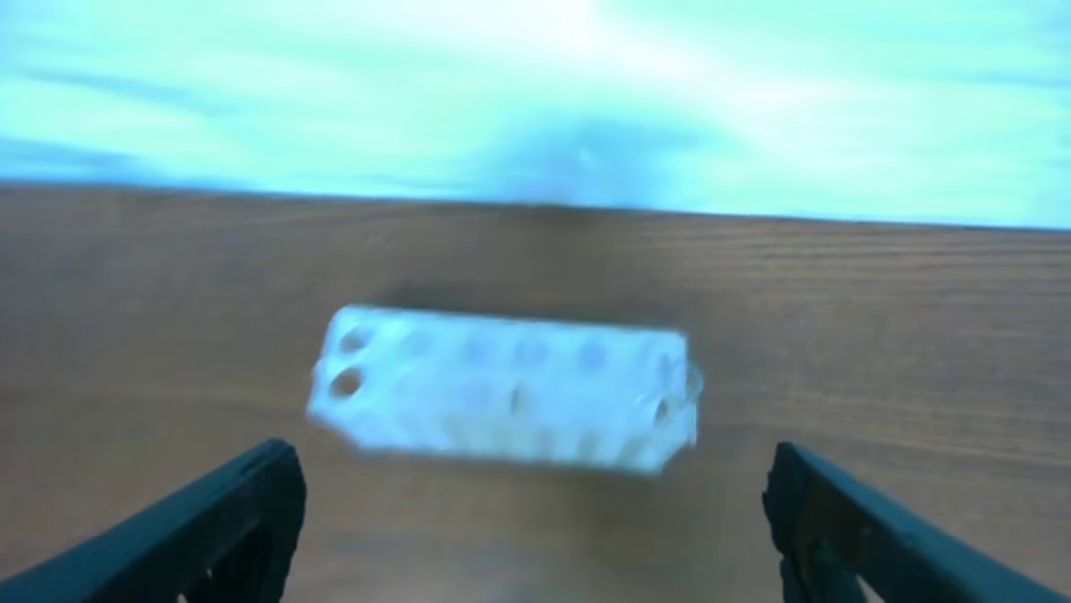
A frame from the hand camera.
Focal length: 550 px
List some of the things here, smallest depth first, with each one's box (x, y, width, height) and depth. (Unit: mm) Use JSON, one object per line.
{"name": "white perforated bracket", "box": [308, 307, 395, 167], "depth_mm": 260}
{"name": "light blue plastic sheet", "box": [0, 0, 1071, 228], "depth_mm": 313}

